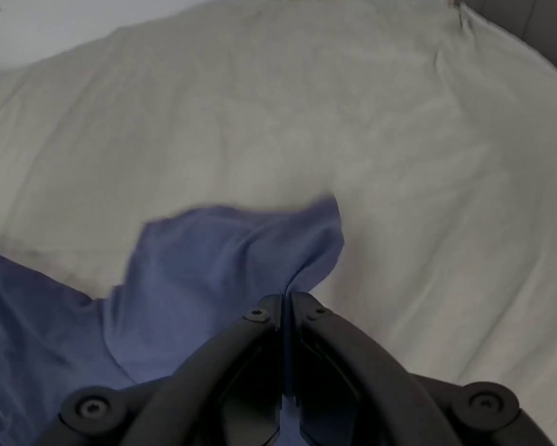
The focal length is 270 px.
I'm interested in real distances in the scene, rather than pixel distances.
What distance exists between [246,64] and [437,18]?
482mm

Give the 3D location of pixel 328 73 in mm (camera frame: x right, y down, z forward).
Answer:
(70, -205, 331)

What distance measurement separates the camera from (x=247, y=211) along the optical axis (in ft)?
0.79

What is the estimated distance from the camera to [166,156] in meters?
0.28

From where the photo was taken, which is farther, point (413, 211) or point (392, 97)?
point (392, 97)

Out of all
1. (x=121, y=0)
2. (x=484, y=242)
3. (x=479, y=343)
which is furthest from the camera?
(x=121, y=0)

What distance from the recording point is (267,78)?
334 millimetres

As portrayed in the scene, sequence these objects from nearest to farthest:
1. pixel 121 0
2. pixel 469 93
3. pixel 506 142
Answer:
pixel 506 142
pixel 469 93
pixel 121 0

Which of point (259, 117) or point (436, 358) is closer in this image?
point (436, 358)

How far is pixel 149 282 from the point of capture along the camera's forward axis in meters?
0.20

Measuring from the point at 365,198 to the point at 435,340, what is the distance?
0.447ft

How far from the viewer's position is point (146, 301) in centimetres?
19.2

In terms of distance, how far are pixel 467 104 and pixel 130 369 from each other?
0.46 meters

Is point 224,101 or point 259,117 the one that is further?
point 224,101

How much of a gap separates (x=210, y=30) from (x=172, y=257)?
18.84 inches

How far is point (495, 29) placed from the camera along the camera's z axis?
344mm

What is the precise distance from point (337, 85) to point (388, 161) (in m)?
0.14

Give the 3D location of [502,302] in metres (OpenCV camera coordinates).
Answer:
(0.189, 0.077, 0.177)

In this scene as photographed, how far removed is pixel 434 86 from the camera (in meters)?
0.30

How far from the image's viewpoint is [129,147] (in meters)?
0.29

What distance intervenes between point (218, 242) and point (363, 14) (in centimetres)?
56.6

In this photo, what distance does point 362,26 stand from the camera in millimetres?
410

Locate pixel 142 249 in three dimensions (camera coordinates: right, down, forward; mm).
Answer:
(-117, 26, 219)
